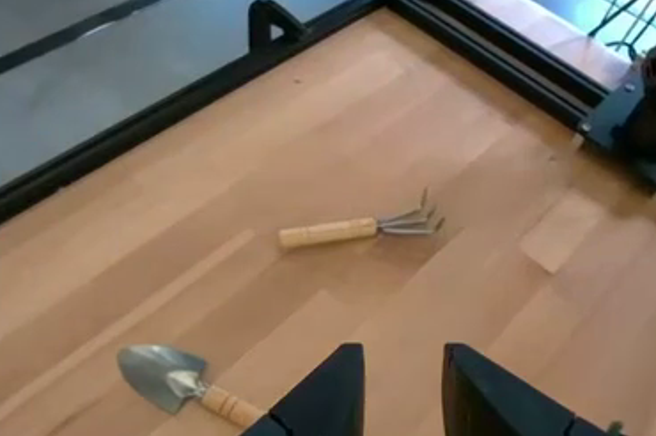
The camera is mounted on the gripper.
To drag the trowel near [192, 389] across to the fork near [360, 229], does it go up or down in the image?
up

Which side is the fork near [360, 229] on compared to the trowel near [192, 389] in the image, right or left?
right

